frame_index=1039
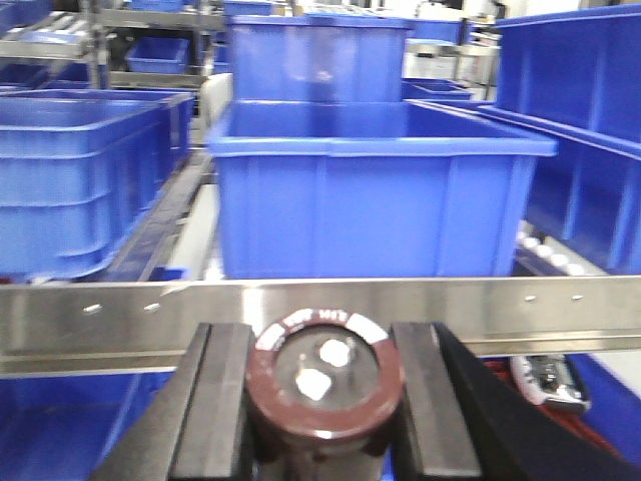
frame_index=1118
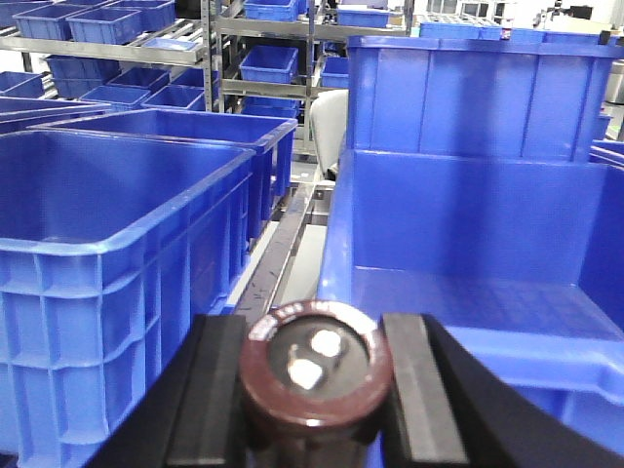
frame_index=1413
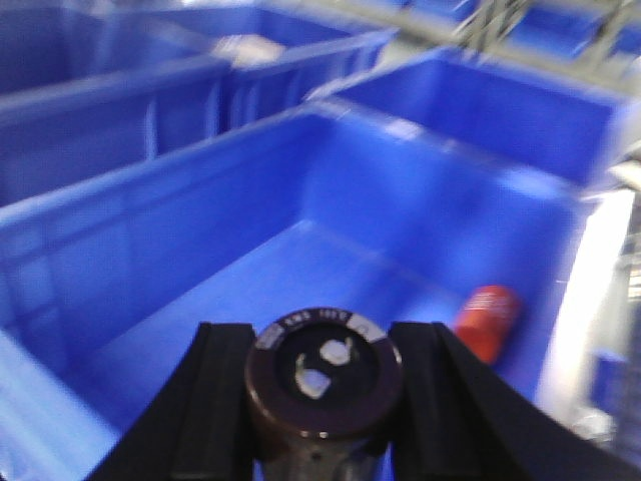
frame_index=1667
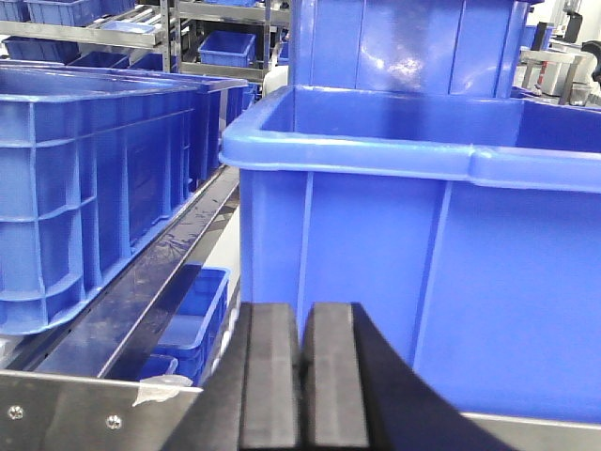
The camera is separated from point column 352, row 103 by 0.65 m.
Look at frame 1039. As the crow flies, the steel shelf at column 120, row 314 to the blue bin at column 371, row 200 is 0.29 m.
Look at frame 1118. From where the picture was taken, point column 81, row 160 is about 0.67 m away.
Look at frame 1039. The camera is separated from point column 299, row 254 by 0.54 m.
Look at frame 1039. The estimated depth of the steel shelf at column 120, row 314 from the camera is 0.52 m.
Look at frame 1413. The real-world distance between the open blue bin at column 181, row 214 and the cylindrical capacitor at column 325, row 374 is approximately 0.35 m.
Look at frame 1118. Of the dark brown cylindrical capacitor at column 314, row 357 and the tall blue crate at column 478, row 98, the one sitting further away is the tall blue crate.
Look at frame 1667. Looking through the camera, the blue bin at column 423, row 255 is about 0.24 m away.
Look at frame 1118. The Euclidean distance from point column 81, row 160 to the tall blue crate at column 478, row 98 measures 0.54 m.
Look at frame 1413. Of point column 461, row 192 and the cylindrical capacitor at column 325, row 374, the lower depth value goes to the cylindrical capacitor at column 325, row 374.
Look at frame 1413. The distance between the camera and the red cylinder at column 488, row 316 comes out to 0.47 m.
